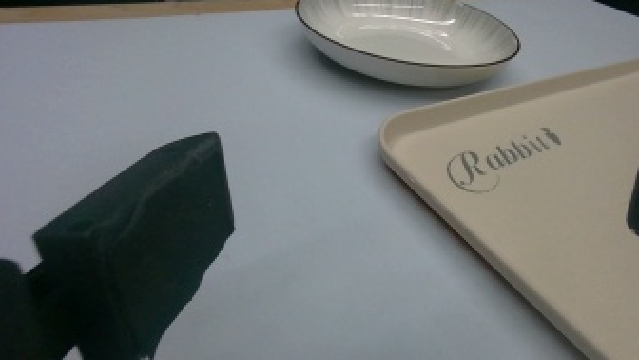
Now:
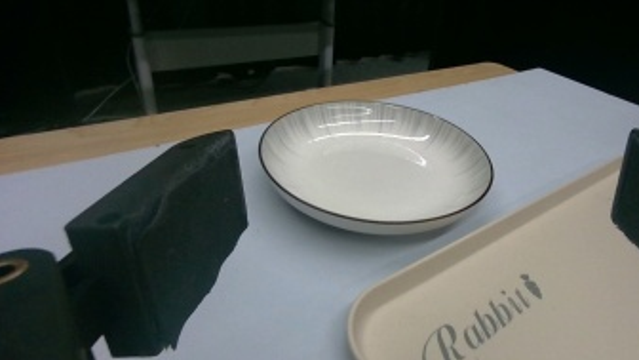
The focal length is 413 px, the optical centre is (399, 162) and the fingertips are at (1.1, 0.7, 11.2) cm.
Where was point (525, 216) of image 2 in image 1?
[549, 87]
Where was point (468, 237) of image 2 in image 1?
[495, 91]
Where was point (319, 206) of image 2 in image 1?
[353, 47]
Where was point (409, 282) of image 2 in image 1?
[436, 118]
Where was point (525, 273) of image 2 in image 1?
[547, 127]
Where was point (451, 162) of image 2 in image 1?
[480, 44]
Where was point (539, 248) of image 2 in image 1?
[561, 113]
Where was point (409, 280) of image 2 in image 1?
[436, 116]
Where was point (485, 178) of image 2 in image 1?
[513, 47]
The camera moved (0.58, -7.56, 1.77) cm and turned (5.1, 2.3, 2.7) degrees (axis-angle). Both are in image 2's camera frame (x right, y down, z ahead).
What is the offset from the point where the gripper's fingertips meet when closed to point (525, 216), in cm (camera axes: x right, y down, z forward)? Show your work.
Same point in image 1: (549, 87)
Lens distortion: small
Without the rotation = (549, 87) rotated by (-5.1, -2.3, -2.7) degrees = (526, 119)
Disparity in y = 119 - 216 = -97 px
Pixels from centre = 119 - 162 = -43 px
Depth = (focal length · move down - pixels from centre · move ahead) / disparity = (413 · (-7.56) - (-43) · 1.77) / (-97) = (-3122.28 - (-76.11)) / (-97) = -3046.17 / (-97) = 31.4 cm
Right of the camera = (x - centre x) · depth / focal length = (525 - 399) · 31.4 / 413 = 9.6 cm
Down from the camera = (y - centre y) · depth / focal length = (216 - 162) · 31.4 / 413 = 4.1 cm
Offset = (right, down, depth) - fingertips = (9.6, 4.1, 31.4) - (1.1, 0.7, 11.2) = (8.5, 3.4, 20.2) cm
Between the fingers? no
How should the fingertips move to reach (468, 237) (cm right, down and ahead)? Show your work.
Same point in image 1: (495, 91)
Lens distortion: small
Without the rotation = (495, 91) rotated by (-5.1, -2.3, -2.7) degrees = (474, 125)
Disparity in y = 125 - 237 = -112 px
Pixels from centre = 125 - 162 = -37 px
Depth = (focal length · move down - pixels from centre · move ahead) / disparity = (413 · (-7.56) - (-37) · 1.77) / (-112) = (-3122.28 - (-65.49)) / (-112) = -3056.79 / (-112) = 27.3 cm
Right of the camera = (x - centre x) · depth / focal length = (468 - 399) · 27.3 / 413 = 4.6 cm
Down from the camera = (y - centre y) · depth / focal length = (237 - 162) · 27.3 / 413 = 5.0 cm
Offset = (right, down, depth) - fingertips = (4.6, 5.0, 27.3) - (1.1, 0.7, 11.2) = (3.5, 4.3, 16.1) cm
Between the fingers? no
